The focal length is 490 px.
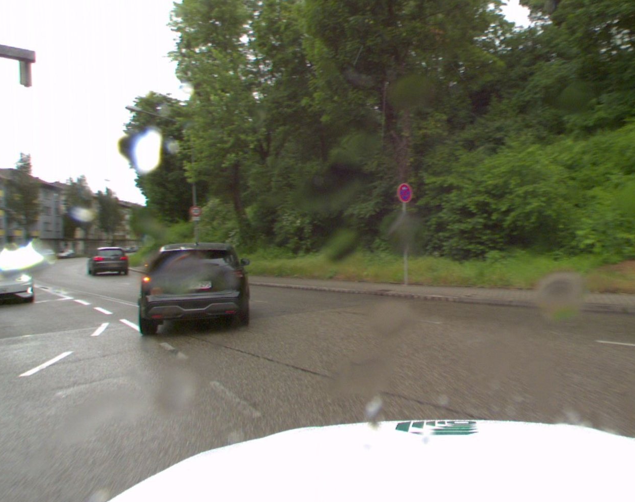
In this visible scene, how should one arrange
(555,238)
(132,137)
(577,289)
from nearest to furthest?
(577,289) → (555,238) → (132,137)

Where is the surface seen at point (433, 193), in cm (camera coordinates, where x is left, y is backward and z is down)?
(-460, -1869, -219)

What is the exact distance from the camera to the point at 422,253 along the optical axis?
19.7 m

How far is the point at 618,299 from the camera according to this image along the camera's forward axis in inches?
374

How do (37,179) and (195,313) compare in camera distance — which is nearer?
(195,313)

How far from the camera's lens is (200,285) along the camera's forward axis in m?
8.78

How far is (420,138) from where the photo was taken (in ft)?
63.6

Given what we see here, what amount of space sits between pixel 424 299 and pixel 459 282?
6.99ft

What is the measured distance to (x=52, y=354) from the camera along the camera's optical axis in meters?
8.45

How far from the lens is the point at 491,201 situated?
52.0 ft

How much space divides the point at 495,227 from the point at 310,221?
33.2ft

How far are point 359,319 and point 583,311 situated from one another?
4.62 m

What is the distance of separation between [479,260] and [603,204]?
15.4ft

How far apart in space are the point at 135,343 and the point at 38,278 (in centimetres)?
1016

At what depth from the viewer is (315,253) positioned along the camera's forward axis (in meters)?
27.2

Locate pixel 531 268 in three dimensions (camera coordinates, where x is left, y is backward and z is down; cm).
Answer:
(-626, -1344, 52)

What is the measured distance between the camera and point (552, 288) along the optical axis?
461 inches

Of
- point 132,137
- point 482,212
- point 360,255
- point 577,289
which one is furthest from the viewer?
point 132,137

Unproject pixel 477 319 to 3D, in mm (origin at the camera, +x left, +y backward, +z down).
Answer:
(-3034, -8967, 1289)

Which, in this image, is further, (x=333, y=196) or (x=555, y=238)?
(x=333, y=196)

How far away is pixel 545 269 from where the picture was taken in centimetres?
1301

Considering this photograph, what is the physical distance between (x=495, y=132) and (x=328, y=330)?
23982 mm

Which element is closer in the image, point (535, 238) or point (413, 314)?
point (413, 314)
